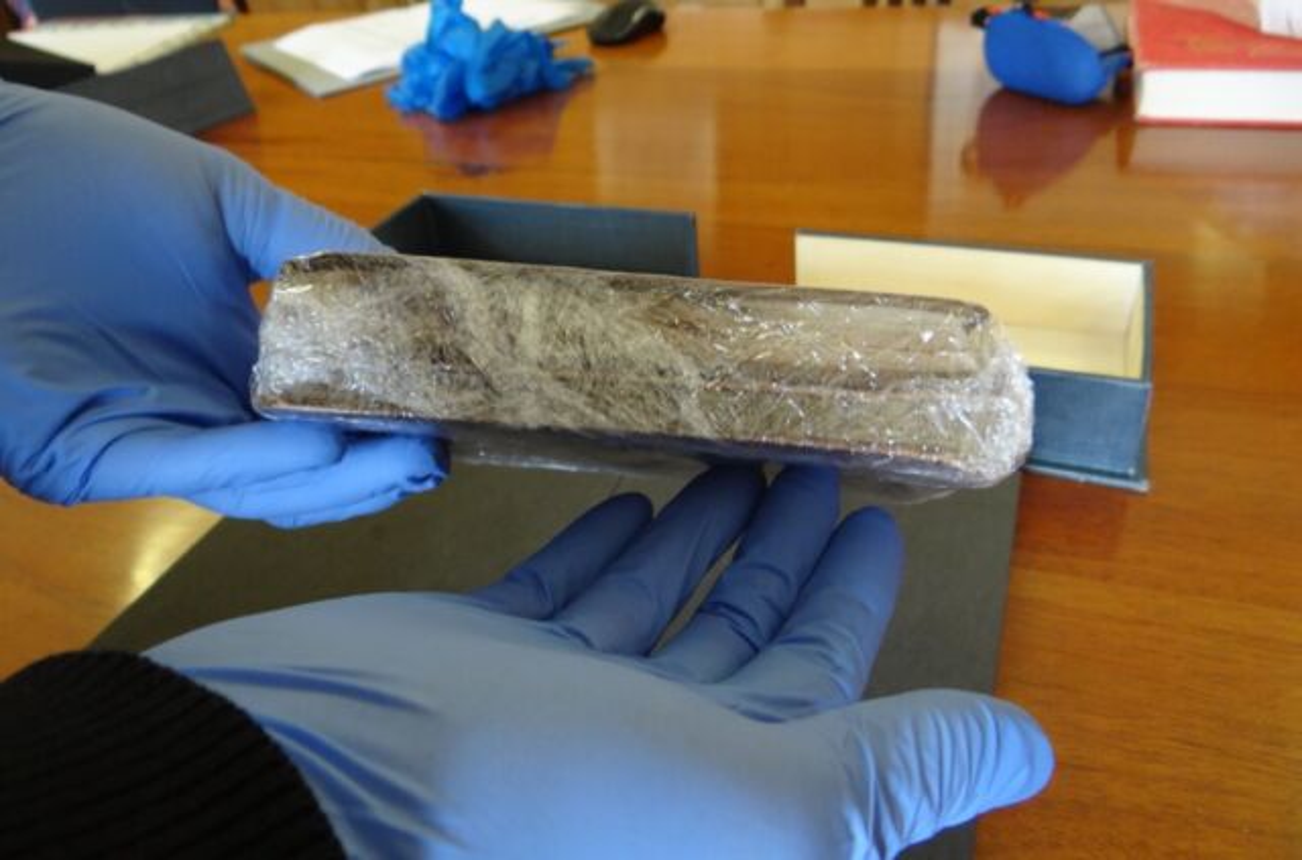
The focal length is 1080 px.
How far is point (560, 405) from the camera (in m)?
0.298
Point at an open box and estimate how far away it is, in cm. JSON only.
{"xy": [1044, 326], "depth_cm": 39.8}
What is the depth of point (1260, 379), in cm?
35.8
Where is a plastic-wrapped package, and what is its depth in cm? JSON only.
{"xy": [645, 371], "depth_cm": 29.0}
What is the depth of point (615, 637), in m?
0.296
